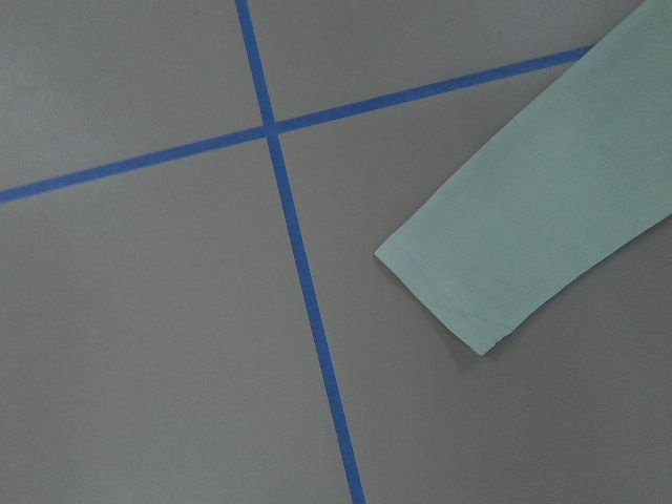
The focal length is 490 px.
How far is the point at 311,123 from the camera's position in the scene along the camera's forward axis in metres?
0.408

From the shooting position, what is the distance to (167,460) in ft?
1.287

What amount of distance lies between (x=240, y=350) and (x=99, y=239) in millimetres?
149

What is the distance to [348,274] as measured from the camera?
39.9cm

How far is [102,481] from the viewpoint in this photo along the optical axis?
39.2cm

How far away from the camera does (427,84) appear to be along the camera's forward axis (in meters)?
0.408

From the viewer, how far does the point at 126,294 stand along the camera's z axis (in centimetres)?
40.1

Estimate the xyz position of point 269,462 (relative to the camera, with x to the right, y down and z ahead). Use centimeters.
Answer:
(-5.4, 16.6, 39.1)

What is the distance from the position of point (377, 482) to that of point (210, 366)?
0.162m

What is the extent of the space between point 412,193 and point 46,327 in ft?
1.050

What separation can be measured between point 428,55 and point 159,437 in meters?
0.385

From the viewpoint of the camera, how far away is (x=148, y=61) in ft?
1.358

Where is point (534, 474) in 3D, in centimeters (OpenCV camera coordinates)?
(15.7, 17.4, 38.6)

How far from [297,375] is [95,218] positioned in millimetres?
212

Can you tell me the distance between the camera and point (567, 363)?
1.282ft

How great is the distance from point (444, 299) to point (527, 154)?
138 millimetres

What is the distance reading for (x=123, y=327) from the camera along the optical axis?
0.400 metres

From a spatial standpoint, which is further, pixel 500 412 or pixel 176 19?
pixel 176 19

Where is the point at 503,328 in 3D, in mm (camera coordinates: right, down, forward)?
(133, 59, 391)
